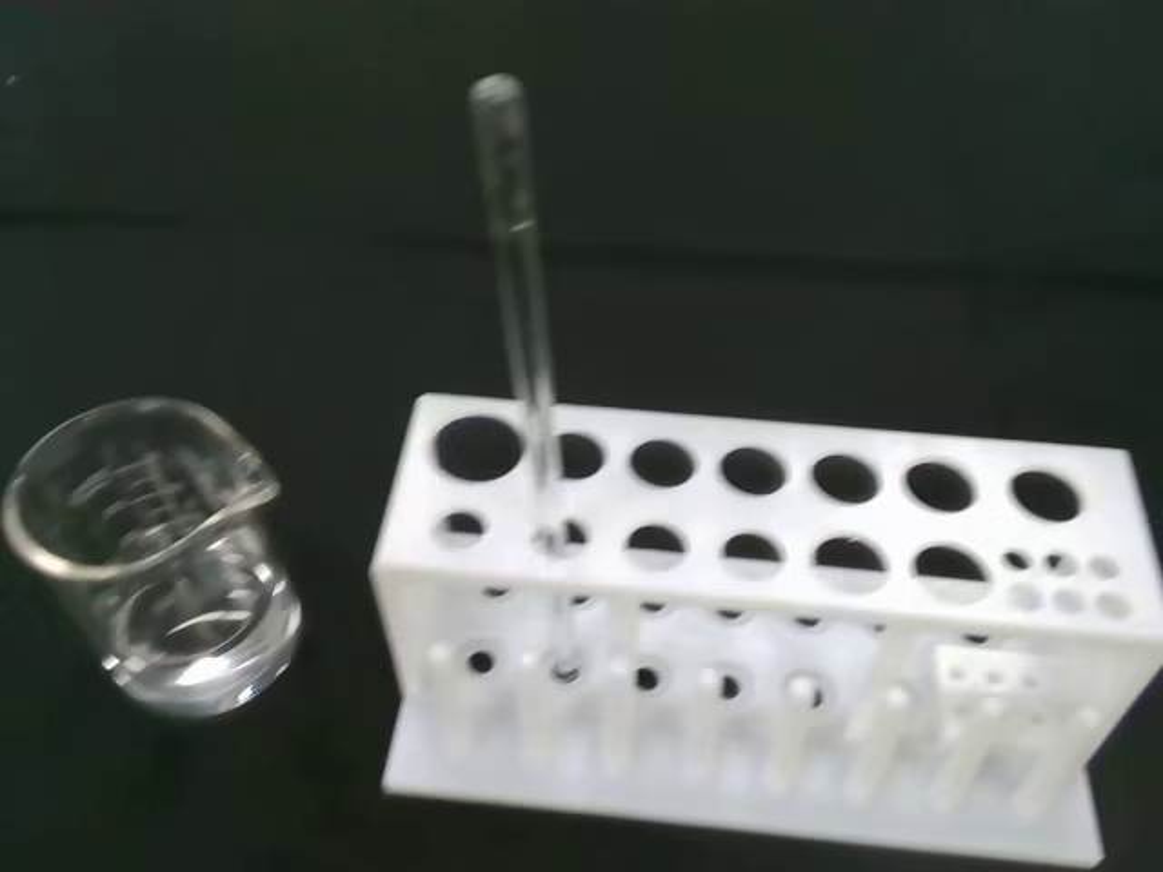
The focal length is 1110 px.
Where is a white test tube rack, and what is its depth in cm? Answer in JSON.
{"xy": [809, 567], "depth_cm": 32.3}
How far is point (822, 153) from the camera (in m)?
0.604
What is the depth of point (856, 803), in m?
0.361
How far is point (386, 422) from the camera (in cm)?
47.7
